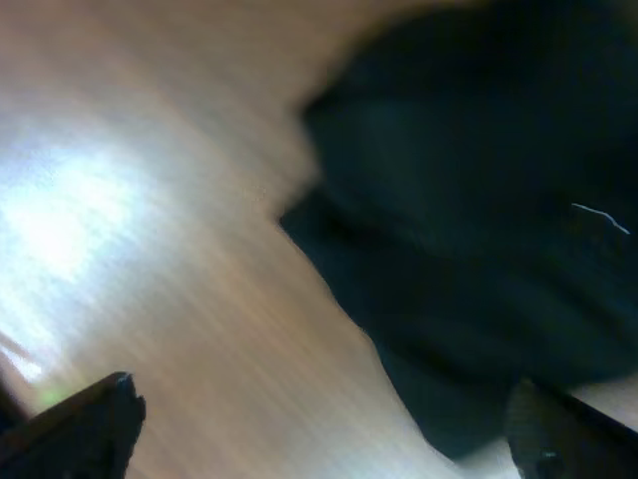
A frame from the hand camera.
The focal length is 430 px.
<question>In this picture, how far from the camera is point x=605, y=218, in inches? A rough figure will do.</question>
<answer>9 inches</answer>
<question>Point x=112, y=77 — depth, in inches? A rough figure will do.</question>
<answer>12 inches</answer>
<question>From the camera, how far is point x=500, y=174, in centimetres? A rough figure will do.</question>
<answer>24 centimetres</answer>
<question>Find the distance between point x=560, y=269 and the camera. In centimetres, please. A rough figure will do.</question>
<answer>24 centimetres</answer>
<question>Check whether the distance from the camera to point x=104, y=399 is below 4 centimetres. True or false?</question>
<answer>False</answer>
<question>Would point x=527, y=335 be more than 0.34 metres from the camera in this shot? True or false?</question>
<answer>False</answer>
